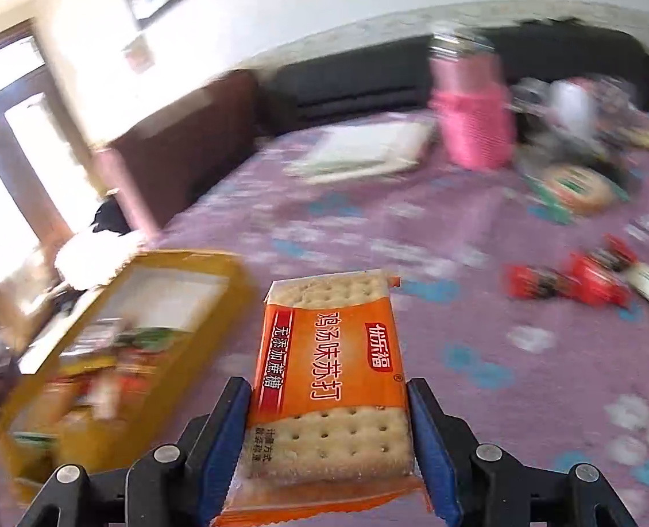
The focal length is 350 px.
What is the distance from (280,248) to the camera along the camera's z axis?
408mm

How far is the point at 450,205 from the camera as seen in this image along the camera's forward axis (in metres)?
0.358

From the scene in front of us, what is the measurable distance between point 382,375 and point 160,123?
157.3 centimetres

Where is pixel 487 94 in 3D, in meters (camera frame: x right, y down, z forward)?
(0.184, -0.197, 0.340)

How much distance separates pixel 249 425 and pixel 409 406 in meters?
0.053

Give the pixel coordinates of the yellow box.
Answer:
(201, 258)

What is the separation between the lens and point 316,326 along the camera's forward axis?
0.430ft

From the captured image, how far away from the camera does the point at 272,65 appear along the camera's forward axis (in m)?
1.765

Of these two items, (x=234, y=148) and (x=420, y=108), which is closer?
(x=420, y=108)

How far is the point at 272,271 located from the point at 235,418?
0.941 ft

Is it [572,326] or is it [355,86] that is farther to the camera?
[355,86]

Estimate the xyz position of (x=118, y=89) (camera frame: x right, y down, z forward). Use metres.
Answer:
(-1.661, -1.461, 2.275)

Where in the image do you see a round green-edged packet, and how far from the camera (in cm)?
[575,186], 30.0 cm

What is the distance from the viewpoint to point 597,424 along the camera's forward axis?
148 millimetres

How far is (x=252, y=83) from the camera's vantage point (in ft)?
5.814

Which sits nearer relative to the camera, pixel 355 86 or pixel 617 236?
pixel 617 236

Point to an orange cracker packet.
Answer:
(328, 382)

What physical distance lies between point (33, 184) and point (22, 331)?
1290 millimetres

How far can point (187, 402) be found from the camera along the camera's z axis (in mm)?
267

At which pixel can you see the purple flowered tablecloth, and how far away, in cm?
(517, 416), 17.6 cm

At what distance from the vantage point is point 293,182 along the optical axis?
550mm
